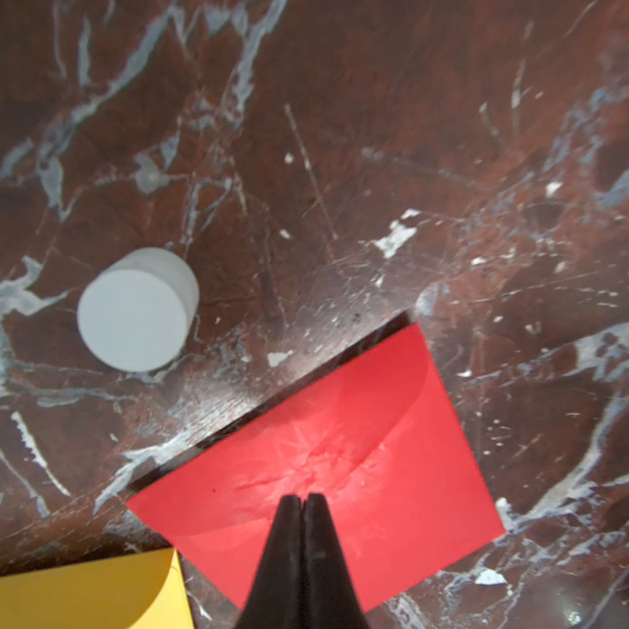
Measured at the fingertips, my distance to the smooth red envelope is 3.5 cm.
The white cap at pixel 139,302 lies ahead of the gripper tips, along the gripper axis, by 0.9 cm.
The side offset from the fingertips to the white cap at pixel 139,302 works out to 3.7 cm to the left.
For pointing at the white cap at pixel 139,302, the required shift in the wrist image is up.
